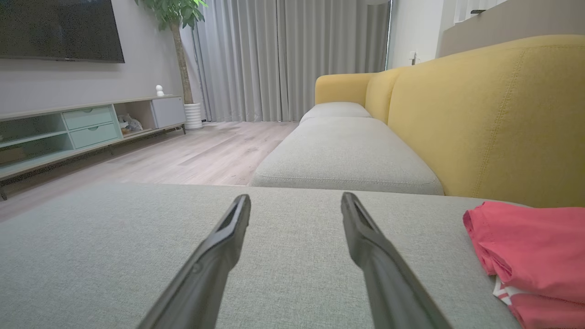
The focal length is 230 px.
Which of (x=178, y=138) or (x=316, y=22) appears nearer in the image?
(x=178, y=138)

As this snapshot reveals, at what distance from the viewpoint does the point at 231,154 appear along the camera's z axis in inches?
79.53

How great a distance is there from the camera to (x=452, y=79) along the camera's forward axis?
0.66 metres

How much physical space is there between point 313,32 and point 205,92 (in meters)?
1.93

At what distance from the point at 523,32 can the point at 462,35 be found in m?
0.50

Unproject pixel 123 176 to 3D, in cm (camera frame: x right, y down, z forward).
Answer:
(-124.7, -4.9, 162.8)

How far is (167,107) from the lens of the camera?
257.7 centimetres

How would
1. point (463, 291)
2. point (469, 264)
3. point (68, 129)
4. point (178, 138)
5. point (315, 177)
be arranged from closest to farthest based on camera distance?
point (463, 291) < point (469, 264) < point (315, 177) < point (68, 129) < point (178, 138)

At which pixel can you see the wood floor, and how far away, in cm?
(206, 150), 217.0 cm

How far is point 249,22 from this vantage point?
3220 millimetres

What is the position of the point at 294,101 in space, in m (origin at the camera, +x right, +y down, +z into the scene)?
(0.022, -1.278, 3.528)

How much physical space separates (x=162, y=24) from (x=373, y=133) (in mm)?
3258

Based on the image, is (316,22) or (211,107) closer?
(316,22)

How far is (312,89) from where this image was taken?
3417 mm

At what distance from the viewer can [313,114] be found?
178.2 cm

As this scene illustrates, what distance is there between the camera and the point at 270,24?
318.8 cm

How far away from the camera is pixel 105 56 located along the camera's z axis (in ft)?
6.84

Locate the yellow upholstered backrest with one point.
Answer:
[502,119]

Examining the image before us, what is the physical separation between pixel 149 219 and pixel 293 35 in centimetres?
356.2
